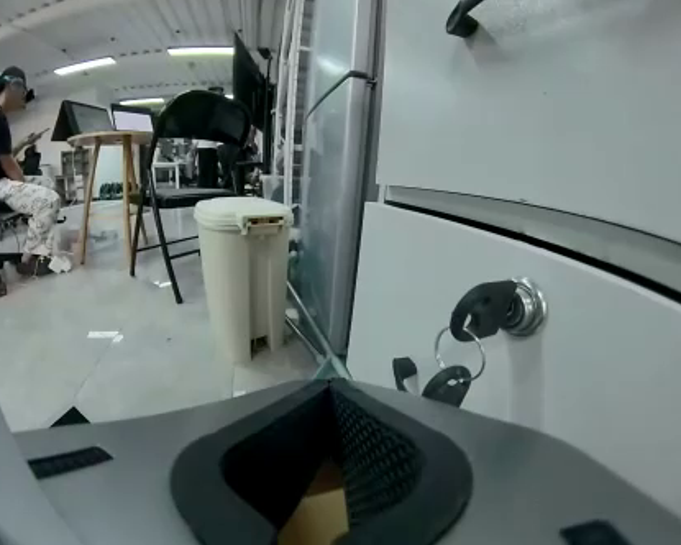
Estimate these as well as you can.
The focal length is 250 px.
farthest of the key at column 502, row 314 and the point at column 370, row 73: The point at column 370, row 73
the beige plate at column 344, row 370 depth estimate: Not in this picture
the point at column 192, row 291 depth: 0.942 m
